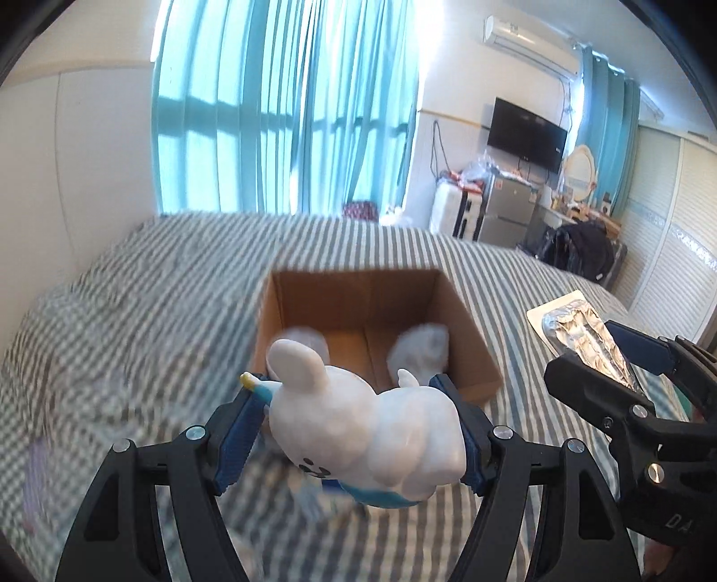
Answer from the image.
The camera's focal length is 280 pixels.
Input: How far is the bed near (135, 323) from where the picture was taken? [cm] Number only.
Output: 34.7
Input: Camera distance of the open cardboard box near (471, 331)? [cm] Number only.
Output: 27.2
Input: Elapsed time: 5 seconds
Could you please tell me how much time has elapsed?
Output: The elapsed time is 5 seconds.
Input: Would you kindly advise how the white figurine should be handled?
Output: Grip it gently around its body
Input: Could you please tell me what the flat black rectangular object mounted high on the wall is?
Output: It is a television.
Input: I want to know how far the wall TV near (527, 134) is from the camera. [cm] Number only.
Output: 151.2
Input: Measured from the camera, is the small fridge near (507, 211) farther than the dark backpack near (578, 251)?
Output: Yes.
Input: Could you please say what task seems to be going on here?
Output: Moving a figurine into or out of a box
